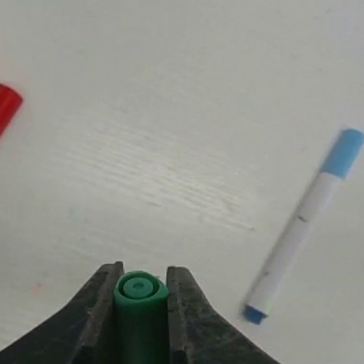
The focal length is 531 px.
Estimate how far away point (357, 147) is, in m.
0.298
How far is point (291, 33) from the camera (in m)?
0.281
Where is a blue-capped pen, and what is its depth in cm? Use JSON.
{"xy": [303, 226], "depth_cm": 29.1}
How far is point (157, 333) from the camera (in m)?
0.121
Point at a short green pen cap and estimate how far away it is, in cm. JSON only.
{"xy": [138, 325], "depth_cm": 12.0}
